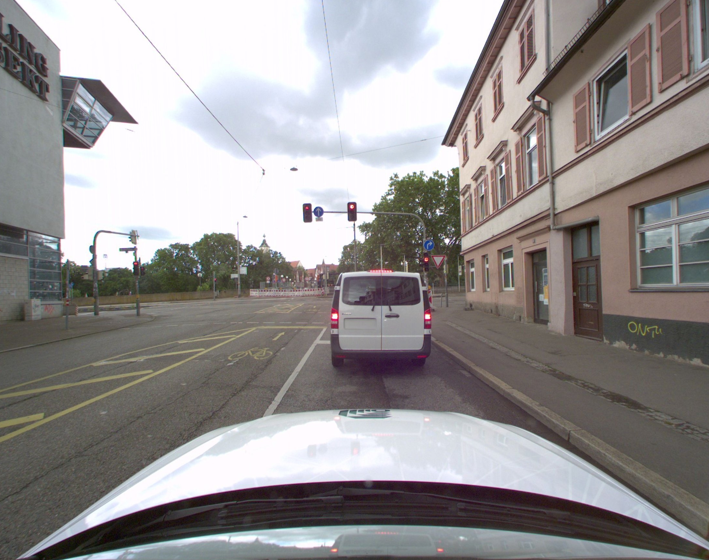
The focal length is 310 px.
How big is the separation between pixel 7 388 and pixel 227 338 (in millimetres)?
4921

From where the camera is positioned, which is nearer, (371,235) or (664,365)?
(664,365)

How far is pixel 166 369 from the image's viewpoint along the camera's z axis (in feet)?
20.2

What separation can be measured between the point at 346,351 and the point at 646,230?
6.76m

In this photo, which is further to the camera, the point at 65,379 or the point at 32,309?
the point at 32,309

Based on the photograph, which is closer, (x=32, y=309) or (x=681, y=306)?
(x=681, y=306)

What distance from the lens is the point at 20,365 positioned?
22.4ft

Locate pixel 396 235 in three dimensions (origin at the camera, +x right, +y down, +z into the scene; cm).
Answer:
(621, -640, 4587)

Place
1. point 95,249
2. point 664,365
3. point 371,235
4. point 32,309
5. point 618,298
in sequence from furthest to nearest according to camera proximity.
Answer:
point 371,235 > point 95,249 > point 32,309 > point 618,298 > point 664,365

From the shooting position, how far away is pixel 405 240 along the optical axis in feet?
137

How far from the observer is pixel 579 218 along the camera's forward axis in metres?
8.25

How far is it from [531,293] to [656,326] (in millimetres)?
5081

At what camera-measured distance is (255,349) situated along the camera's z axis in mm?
7960

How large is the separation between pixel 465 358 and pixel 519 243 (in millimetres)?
7260

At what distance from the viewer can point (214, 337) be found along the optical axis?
386 inches

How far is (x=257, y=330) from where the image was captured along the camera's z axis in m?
11.2

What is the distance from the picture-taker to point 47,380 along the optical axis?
5.60 meters

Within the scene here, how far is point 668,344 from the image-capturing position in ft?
19.2

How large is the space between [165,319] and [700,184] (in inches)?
799

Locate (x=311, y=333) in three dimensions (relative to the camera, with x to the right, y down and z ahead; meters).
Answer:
(-1.45, 1.78, 10.54)

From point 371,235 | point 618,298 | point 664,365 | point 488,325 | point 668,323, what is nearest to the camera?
point 664,365

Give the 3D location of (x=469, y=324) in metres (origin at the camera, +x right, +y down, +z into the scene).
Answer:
(4.37, 1.68, 11.82)

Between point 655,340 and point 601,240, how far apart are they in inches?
98.9
